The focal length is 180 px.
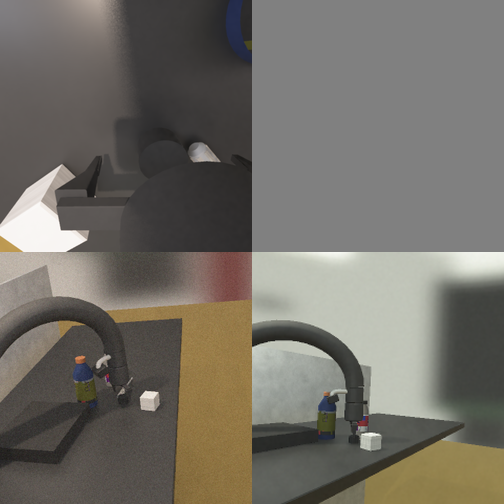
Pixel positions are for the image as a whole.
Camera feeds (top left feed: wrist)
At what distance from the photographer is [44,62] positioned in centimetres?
11.7

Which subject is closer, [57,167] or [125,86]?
[125,86]

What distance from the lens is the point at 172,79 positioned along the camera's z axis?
0.400 ft

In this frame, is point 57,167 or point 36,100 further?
point 57,167

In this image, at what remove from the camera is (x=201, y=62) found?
11.8 centimetres

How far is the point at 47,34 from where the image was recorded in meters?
0.111

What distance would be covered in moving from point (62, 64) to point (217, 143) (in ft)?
0.426

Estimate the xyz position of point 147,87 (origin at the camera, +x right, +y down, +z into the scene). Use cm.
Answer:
(1.5, -2.7, 12.4)

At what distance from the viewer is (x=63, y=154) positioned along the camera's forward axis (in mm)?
144

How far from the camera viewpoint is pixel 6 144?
0.459 feet

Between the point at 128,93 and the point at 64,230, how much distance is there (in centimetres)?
10.1

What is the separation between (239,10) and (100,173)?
0.143 meters

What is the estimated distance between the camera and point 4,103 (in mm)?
128

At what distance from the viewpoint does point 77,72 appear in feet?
0.394

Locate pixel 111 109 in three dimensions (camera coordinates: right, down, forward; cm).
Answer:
(-1.1, -1.2, 13.0)

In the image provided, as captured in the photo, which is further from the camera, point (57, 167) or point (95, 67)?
point (57, 167)

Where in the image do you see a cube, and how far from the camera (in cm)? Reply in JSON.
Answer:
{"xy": [41, 217], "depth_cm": 11.1}

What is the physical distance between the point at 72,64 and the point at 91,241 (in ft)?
0.565
